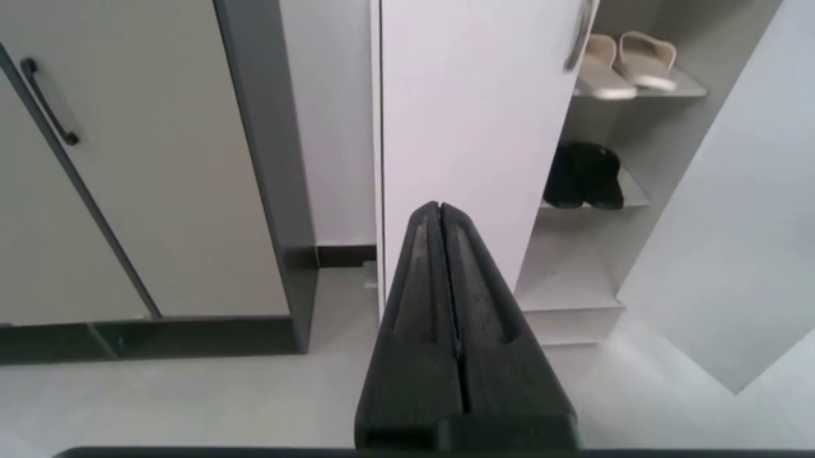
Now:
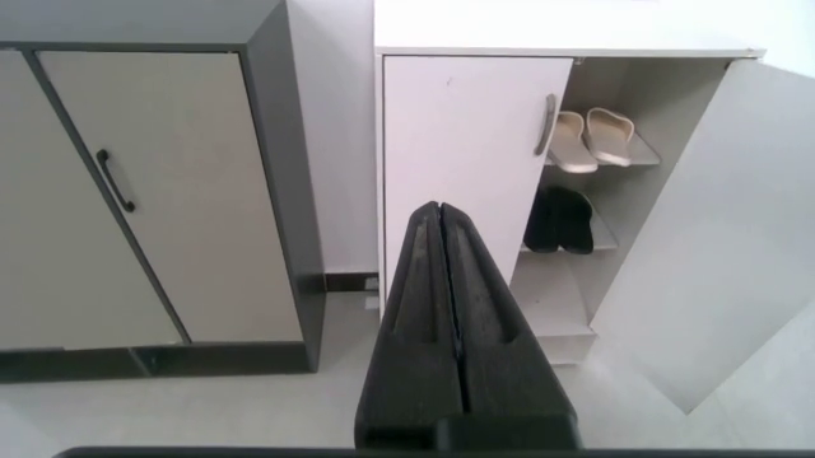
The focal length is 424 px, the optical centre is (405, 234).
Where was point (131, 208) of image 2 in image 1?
[74, 140]
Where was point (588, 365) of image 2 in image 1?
[612, 344]
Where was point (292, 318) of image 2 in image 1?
[277, 292]
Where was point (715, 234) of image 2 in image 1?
[781, 171]
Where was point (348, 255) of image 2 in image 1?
[342, 225]
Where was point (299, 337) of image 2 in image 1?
[286, 313]
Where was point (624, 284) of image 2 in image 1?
[660, 244]
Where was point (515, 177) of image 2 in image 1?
[539, 101]
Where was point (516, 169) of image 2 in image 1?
[541, 91]
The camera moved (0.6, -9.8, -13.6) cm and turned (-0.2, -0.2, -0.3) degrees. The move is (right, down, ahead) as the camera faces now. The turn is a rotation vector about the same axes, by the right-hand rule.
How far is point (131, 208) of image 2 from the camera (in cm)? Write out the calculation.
Match in image 1: (74, 140)
Lens distortion: small
With the camera's turn undone = (74, 140) rotated by (0.2, 0.2, 0.3) degrees = (77, 137)
Shift in y = 137 - 208 = -71 px
Pixels from centre = 137 - 234 = -97 px
Depth = (focal length * move down - pixels from centre * move ahead) / shift = (424 * (-9.8) - (-97) * (-13.6)) / (-71) = (-4155.2 - 1319.2) / (-71) = -5474.4 / (-71) = 77.1 cm
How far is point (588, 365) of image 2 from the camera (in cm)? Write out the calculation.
Match in image 1: (612, 344)
Lens distortion: small
With the camera's turn undone = (612, 344) rotated by (0.2, 0.2, 0.3) degrees = (613, 344)
Shift in x = 613 - 588 = 25 px
Pixels from centre = 613 - 405 = 208 px
Depth = (focal length * move right - pixels from centre * move ahead) / shift = (424 * 0.6 - 208 * (-13.6)) / 25 = (254.4 - (-2828.8)) / 25 = 3083.2 / 25 = 123.3 cm
